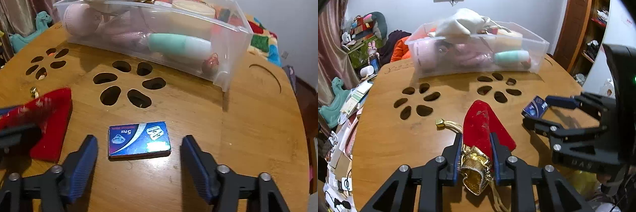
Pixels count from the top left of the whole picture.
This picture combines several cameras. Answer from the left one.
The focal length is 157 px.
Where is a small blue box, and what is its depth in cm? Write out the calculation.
Position in the image: (138, 139)
Opposite edges: (108, 144), (169, 138)
Apparent span = √((169 − 108)² + (144 − 138)²) = 61 px
Physical span ≈ 4.7 cm
Distance from the camera = focal length × physical span / apparent span = 157 × 4.7 / 61 = 12.1 cm
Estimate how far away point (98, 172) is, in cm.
10.7
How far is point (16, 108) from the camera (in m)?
0.103
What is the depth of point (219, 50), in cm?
13.2
